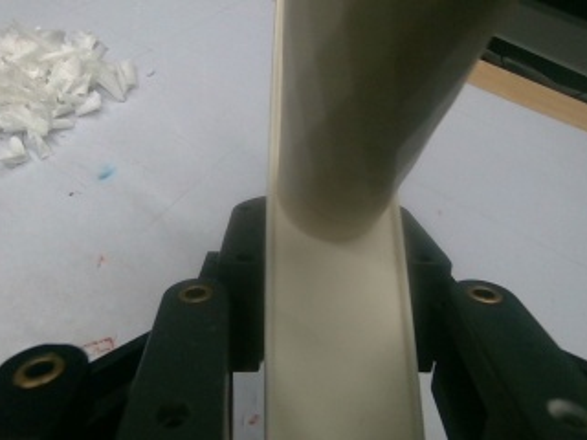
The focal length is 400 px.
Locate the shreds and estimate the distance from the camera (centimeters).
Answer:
(15, 83), 25.6 centimeters

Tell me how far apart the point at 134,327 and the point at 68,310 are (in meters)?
0.03

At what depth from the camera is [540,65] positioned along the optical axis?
1.52 meters

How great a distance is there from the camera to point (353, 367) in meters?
0.07

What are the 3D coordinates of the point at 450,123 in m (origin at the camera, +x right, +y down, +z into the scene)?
(0.124, -0.077, 0.319)

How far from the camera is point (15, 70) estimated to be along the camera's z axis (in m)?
0.26

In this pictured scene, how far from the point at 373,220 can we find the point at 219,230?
148 millimetres

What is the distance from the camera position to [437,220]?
0.835 ft

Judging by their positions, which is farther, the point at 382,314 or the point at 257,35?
the point at 257,35

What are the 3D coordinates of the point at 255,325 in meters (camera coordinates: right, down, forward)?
(-0.007, 0.020, 0.077)

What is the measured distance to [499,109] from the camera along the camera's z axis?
343 millimetres

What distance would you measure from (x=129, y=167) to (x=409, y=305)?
0.690 feet

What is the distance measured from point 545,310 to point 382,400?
0.673ft

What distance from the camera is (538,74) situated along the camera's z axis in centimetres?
154.6

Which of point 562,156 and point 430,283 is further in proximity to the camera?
point 562,156

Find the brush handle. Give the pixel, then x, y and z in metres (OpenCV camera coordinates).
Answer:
(345, 275), at (0.010, 0.011, 0.080)

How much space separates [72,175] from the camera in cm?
23.0

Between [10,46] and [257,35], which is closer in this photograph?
[10,46]

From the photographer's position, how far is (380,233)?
3.37 inches
